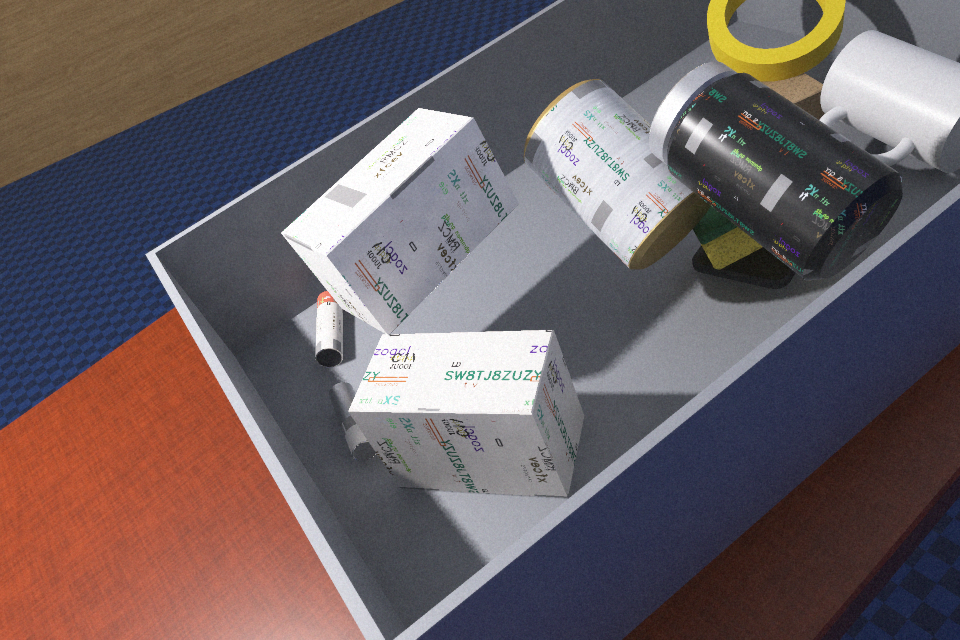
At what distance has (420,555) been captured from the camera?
47.0 cm

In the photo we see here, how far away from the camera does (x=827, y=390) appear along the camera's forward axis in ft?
1.301

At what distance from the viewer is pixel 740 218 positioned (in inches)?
16.58

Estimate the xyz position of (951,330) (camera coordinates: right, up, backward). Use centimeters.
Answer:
(26.6, -0.6, -44.6)

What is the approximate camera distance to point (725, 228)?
1.625 ft

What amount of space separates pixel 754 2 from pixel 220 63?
2.618m

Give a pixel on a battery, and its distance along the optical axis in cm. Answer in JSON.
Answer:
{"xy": [329, 331], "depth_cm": 61.4}

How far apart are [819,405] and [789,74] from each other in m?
0.340

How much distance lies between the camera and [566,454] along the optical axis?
1.528ft

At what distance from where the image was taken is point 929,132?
526 mm

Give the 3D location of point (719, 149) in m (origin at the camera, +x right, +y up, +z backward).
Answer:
(0.126, 0.090, -0.415)

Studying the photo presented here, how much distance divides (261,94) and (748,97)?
267.8 centimetres

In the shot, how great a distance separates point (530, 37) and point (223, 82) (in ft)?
8.661

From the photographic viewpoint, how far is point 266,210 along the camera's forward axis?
61.7cm

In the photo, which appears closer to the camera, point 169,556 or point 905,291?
point 905,291

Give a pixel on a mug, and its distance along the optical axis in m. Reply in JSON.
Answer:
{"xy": [897, 98], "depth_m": 0.538}

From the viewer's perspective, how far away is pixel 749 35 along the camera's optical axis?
76.8cm

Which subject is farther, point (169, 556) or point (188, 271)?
point (188, 271)

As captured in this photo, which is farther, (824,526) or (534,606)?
(824,526)
